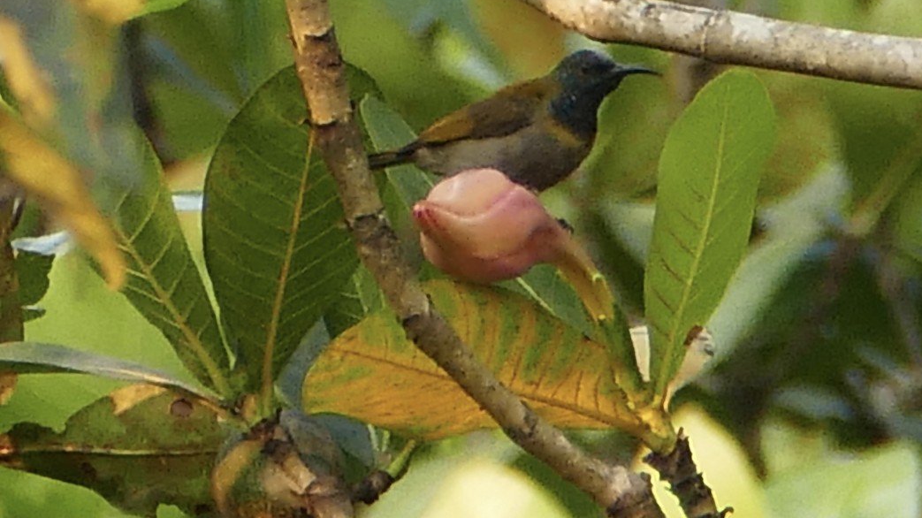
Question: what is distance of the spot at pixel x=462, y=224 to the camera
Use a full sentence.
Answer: Relative to the camera, the spot at pixel x=462, y=224 sits at a depth of 48.8 cm.

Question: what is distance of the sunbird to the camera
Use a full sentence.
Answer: Relative to the camera, the sunbird sits at a depth of 95.5 cm.

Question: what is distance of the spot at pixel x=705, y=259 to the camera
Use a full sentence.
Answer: Relative to the camera, the spot at pixel x=705, y=259 sits at a depth of 51.2 cm.

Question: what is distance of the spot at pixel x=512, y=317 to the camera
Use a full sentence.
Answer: Relative to the camera, the spot at pixel x=512, y=317 sits at a depth of 50.4 cm.

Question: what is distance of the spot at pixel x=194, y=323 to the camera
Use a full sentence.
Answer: Relative to the camera, the spot at pixel x=194, y=323 sits at a depth of 53.2 cm.

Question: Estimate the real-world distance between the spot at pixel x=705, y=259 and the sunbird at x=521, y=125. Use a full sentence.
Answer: The direct distance between the spot at pixel x=705, y=259 and the sunbird at x=521, y=125 works out to 44.7 cm.

